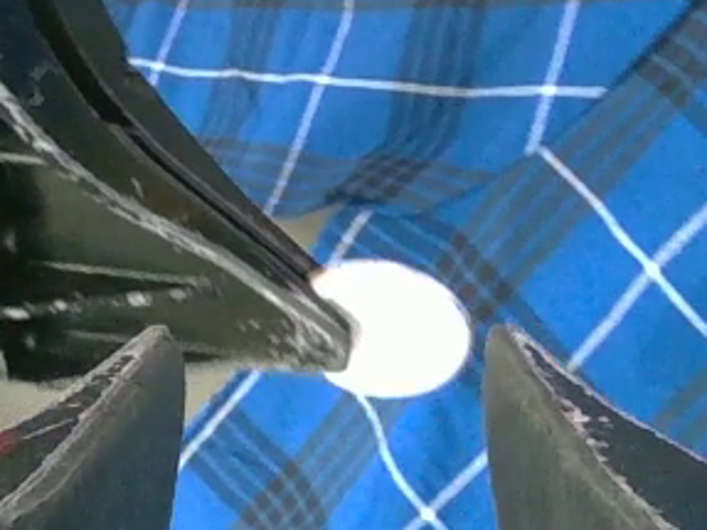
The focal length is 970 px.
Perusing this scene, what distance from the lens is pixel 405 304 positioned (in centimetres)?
22.1

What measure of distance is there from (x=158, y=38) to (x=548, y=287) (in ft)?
0.950

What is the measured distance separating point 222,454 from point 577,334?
171mm

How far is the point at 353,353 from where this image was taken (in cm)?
23.0

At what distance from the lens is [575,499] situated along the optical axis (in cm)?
9.0

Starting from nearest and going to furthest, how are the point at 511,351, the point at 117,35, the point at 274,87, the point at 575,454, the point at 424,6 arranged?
the point at 575,454, the point at 511,351, the point at 117,35, the point at 424,6, the point at 274,87

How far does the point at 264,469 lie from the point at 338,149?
14.4 centimetres

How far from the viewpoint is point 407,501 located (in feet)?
1.196

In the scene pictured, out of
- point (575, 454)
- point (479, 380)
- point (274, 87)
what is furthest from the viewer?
point (274, 87)

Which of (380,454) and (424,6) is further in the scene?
(424,6)

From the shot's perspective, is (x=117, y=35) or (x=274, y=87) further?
(x=274, y=87)

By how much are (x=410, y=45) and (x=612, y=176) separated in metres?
0.118

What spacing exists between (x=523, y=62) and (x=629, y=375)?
131 millimetres

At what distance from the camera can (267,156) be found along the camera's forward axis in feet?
1.504

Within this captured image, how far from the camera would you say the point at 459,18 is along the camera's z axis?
0.409 meters

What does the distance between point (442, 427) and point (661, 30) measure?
16.7 cm

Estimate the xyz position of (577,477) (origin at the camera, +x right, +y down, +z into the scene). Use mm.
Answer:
(21, 20, 91)

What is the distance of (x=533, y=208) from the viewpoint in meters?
0.365

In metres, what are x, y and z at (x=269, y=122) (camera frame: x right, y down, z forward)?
(-0.041, -0.070, 0.467)

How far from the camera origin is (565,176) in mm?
361

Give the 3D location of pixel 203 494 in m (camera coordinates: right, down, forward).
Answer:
(-0.067, 0.102, 0.436)

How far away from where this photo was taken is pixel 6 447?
3.82 inches

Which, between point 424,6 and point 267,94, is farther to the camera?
point 267,94
